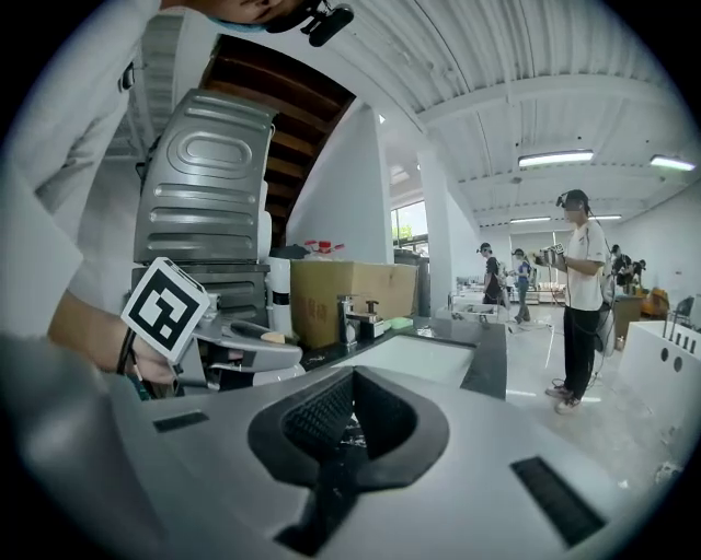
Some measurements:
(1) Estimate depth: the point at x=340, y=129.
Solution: 53.0 inches, roughly.
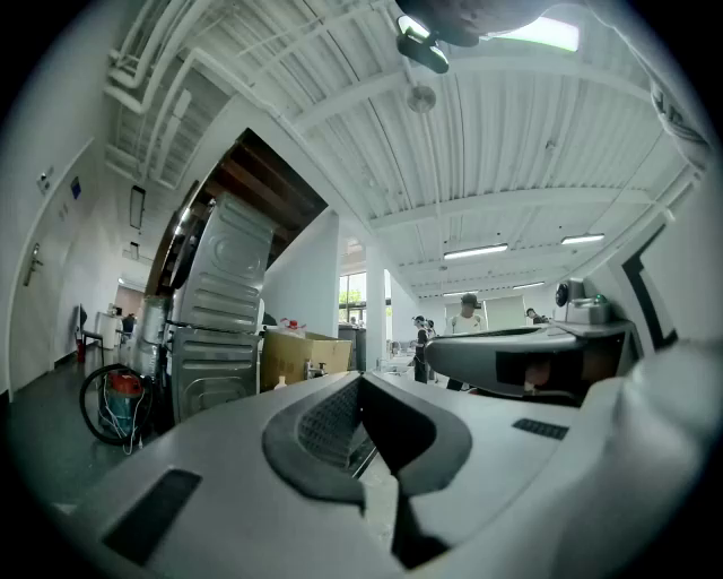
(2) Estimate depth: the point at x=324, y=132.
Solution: 50.6 inches, roughly.
